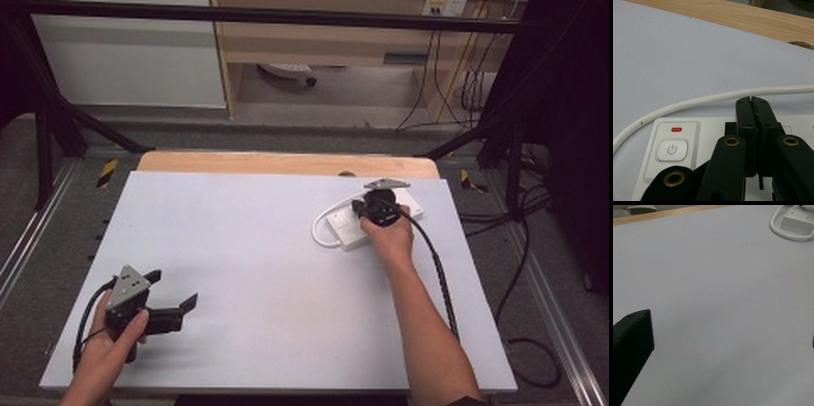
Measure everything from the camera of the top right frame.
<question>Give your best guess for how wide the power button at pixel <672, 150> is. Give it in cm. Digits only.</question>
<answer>1.3</answer>
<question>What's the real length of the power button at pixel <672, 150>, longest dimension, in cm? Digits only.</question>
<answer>1.8</answer>
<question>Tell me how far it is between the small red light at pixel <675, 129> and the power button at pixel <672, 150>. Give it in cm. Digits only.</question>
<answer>1.4</answer>
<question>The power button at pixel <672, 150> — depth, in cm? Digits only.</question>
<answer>10.9</answer>
